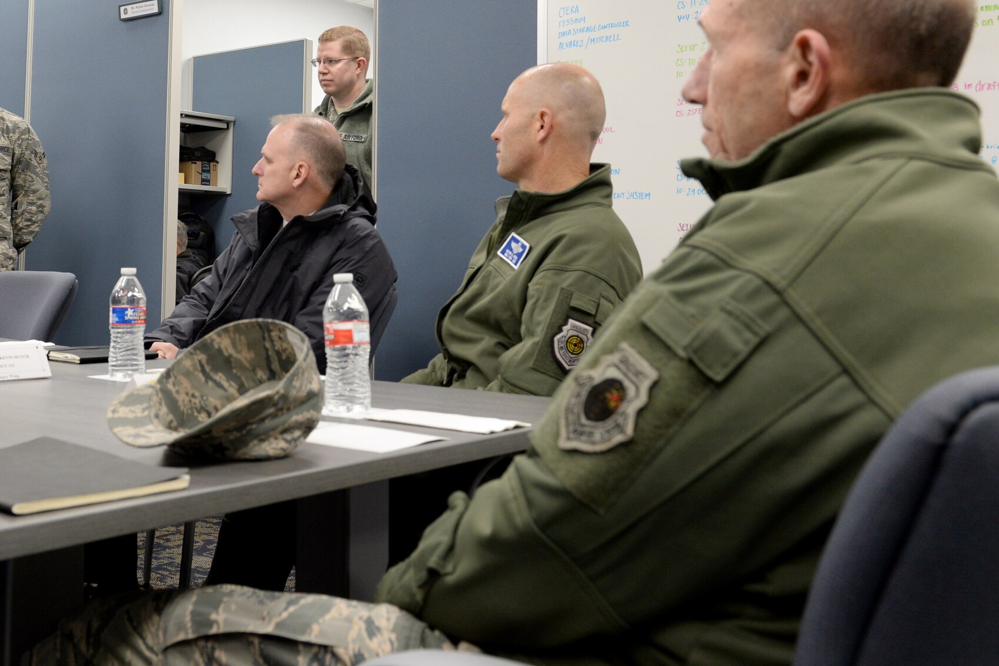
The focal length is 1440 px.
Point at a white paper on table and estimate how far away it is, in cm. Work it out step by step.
Location: (438, 420)
Opposite edges: (334, 415), (530, 425)
Apparent span = √((530 - 334)² + (425 - 415)²) = 196 px
Actual span ≈ 25.8 cm
Distance = focal length · actual span / apparent span = 1440 · 25.8 / 196 = 189.6 cm
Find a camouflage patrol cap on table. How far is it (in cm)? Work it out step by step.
Location: (229, 396)
Opposite edges: (111, 429), (316, 371)
Apparent span = √((316 - 111)² + (429 - 371)²) = 213 px
Actual span ≈ 24.5 cm
Distance = focal length · actual span / apparent span = 1440 · 24.5 / 213 = 165.6 cm
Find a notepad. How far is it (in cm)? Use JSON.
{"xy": [38, 475], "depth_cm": 145.7}
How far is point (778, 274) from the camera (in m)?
1.257
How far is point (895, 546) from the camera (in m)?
1.068
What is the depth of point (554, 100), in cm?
280.8
